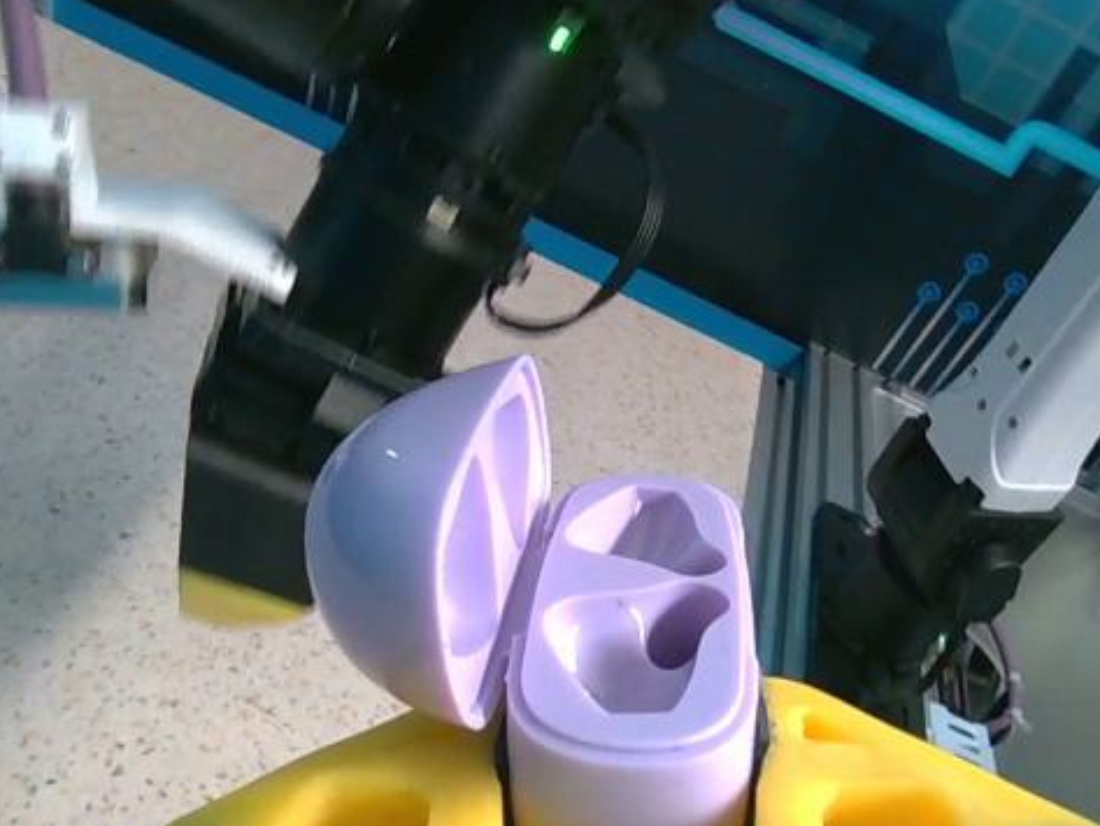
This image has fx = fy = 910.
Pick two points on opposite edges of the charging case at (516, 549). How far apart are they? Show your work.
True size ≈ 4.6 cm
Edge pixels: (396, 401), (740, 825)
Size in the image = sqrt((740 - 396)^2 + (825 - 401)^2) = 546 px
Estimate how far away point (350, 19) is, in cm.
21.0
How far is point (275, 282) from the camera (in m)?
0.234
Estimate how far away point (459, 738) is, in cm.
7.6
